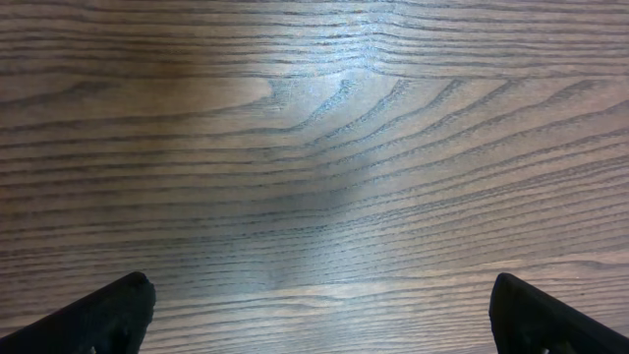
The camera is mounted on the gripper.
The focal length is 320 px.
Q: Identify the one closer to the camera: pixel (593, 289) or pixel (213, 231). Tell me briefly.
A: Going with pixel (213, 231).
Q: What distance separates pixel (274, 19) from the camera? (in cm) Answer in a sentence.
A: Pixel (274, 19) sits about 15.0 cm away.
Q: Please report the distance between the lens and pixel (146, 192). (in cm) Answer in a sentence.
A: It's roughly 16.5 cm from the lens.
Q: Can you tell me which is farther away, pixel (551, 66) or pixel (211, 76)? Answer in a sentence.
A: It would be pixel (551, 66).
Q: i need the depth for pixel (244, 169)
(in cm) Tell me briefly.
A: Around 17.0 cm.
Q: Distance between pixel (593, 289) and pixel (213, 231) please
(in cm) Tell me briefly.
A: Looks like 28.2 cm.
